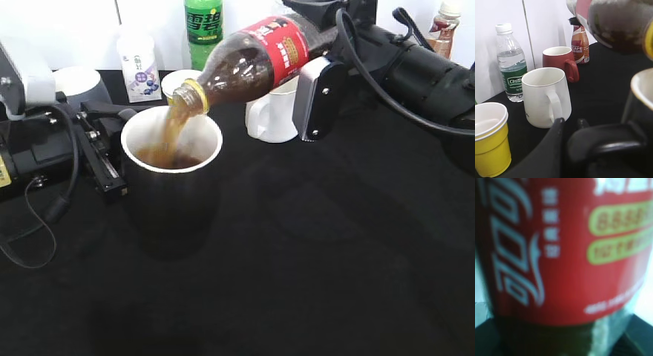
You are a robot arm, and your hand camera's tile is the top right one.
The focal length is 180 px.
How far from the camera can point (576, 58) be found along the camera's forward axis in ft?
1.89

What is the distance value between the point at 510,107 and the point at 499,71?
0.11m

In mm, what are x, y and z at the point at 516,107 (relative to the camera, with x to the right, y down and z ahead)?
(-103, 40, 402)

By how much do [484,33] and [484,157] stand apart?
0.926 ft

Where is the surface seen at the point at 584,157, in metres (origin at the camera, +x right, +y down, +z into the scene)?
(0.008, 0.026, 0.071)

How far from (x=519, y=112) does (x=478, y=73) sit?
13.6 cm

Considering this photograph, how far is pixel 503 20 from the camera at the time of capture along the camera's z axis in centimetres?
44.0

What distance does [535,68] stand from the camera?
1.841ft

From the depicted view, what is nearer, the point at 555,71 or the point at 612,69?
the point at 555,71

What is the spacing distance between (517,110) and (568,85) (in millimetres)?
147

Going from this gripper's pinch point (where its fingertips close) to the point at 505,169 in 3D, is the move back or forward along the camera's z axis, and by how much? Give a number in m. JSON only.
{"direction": "forward", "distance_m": 0.141}

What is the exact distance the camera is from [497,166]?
0.25 meters

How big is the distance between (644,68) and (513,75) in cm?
35.9

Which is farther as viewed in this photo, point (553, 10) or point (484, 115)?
point (553, 10)

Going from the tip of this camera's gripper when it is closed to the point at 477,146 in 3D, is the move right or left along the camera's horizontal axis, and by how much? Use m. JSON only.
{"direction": "left", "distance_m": 0.106}

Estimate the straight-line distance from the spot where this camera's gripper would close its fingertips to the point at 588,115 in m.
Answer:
0.23

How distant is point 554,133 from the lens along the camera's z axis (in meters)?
0.10

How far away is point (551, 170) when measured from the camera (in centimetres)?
6.5

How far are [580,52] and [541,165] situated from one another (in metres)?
0.52

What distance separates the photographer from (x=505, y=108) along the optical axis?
0.25 meters

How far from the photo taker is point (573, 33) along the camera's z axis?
57.4 cm

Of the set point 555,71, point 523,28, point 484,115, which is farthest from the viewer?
point 523,28

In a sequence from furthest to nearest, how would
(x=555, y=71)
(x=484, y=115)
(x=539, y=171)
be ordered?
(x=555, y=71)
(x=484, y=115)
(x=539, y=171)

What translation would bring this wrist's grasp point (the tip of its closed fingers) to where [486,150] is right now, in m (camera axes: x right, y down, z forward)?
(-0.098, 0.048, 0.107)

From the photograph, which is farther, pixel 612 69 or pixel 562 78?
pixel 612 69

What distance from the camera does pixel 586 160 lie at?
7.2 centimetres

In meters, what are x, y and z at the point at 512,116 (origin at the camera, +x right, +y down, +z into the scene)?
(-0.104, 0.056, 0.373)
